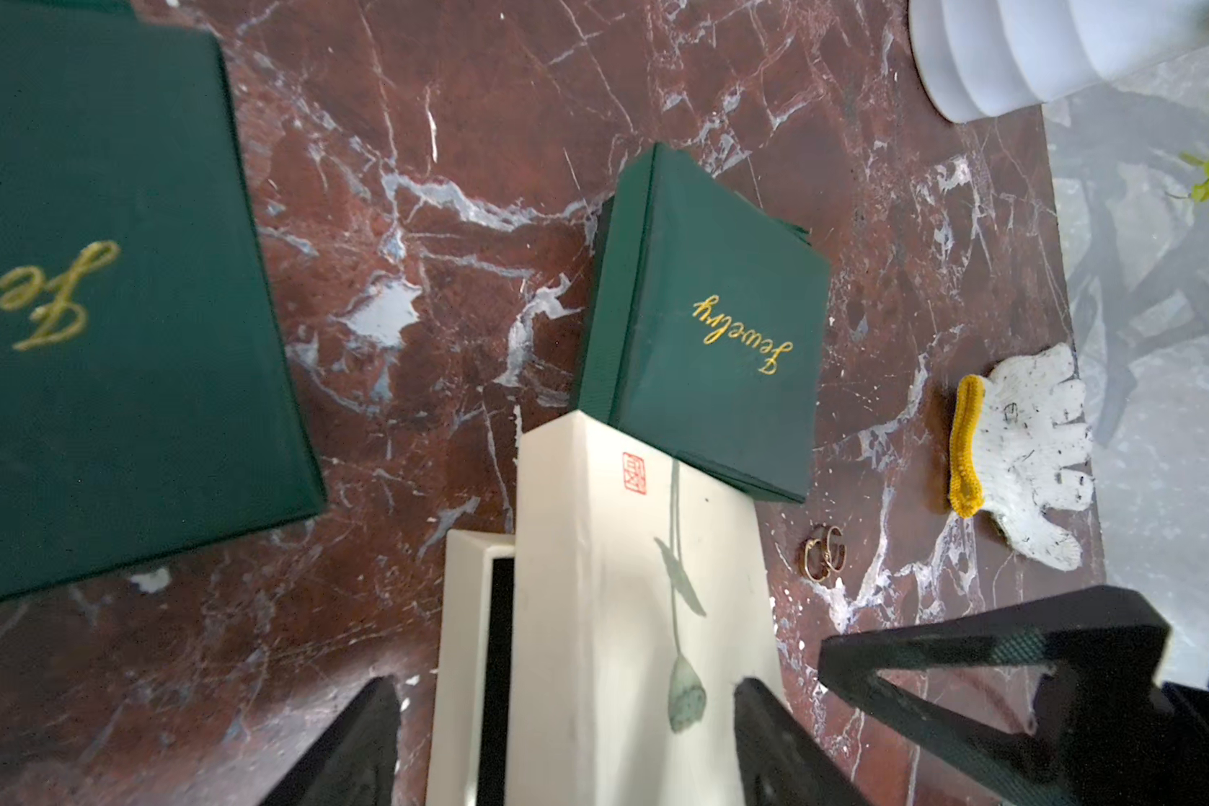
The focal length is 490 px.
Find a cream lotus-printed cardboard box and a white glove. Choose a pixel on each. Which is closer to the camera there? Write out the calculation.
Cream lotus-printed cardboard box: pixel (643, 629), depth ~ 10.4 cm
White glove: pixel (1013, 443), depth ~ 31.6 cm
Depths: 10.4 < 31.6
Closer to the camera: cream lotus-printed cardboard box
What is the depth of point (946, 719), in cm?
14.8
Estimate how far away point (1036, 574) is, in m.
0.356
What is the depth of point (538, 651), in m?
0.098
